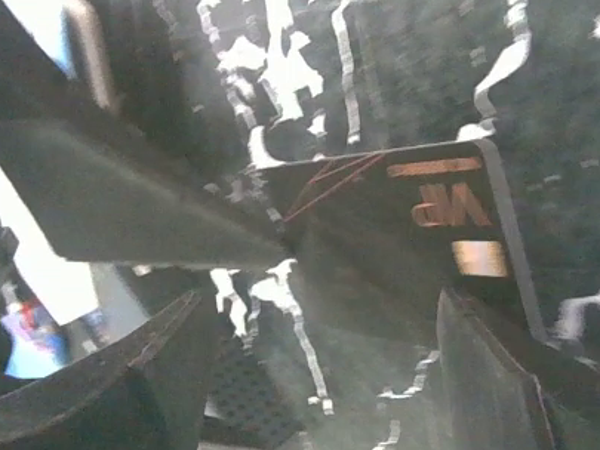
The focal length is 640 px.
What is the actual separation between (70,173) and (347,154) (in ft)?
0.250

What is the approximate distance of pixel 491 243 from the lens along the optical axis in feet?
0.448

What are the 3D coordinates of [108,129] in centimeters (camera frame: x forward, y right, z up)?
(17.6, -5.2, 2.6)

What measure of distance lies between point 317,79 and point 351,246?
0.046 meters

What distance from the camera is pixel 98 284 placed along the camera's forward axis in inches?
14.50

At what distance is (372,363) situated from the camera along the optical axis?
7.55 inches

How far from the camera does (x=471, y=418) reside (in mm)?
113

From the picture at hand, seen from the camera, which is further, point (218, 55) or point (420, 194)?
point (218, 55)

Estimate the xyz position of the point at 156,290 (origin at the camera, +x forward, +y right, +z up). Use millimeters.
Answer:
(263, -58, -27)

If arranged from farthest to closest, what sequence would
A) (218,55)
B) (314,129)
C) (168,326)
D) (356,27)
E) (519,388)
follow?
(218,55) → (314,129) → (356,27) → (168,326) → (519,388)

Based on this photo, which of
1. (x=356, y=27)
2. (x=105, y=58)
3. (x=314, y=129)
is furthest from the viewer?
(x=105, y=58)

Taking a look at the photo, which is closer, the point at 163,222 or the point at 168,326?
the point at 168,326

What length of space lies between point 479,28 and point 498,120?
18mm

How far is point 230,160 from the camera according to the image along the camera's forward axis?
0.208m

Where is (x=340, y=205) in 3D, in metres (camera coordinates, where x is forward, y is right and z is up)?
(0.173, 0.011, 0.005)

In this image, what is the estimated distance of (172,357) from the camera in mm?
109

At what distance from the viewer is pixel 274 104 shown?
7.00 inches

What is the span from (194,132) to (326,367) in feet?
0.298

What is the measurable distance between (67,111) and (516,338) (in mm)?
124

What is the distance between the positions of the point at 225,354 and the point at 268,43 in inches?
5.34

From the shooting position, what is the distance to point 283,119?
0.177m

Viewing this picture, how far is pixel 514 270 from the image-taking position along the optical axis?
5.28 inches
